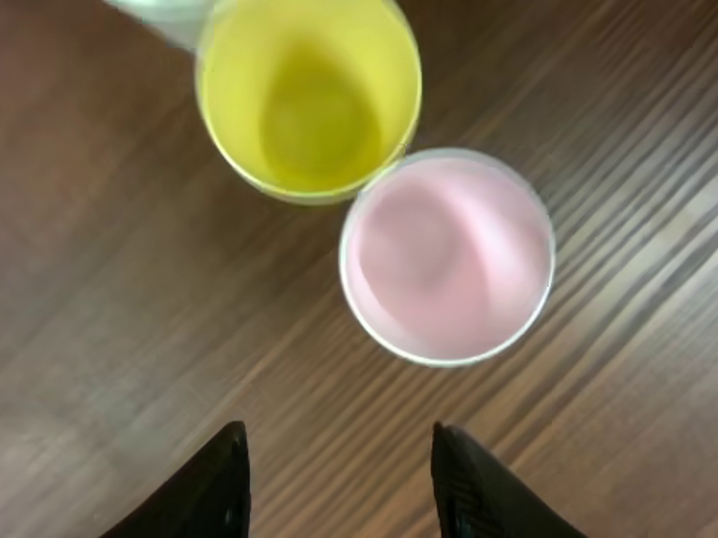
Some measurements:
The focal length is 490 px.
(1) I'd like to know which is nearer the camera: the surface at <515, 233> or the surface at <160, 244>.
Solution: the surface at <515, 233>
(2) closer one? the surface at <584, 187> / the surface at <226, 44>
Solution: the surface at <226, 44>
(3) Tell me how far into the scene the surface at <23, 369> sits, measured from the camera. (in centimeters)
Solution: 25.3 centimetres
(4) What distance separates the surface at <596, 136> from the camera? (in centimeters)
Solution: 25.6 centimetres
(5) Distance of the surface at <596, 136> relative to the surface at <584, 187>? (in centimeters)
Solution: 2.7 centimetres
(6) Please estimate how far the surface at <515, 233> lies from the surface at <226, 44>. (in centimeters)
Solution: 13.0 centimetres
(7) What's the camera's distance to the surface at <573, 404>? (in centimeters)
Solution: 27.3 centimetres
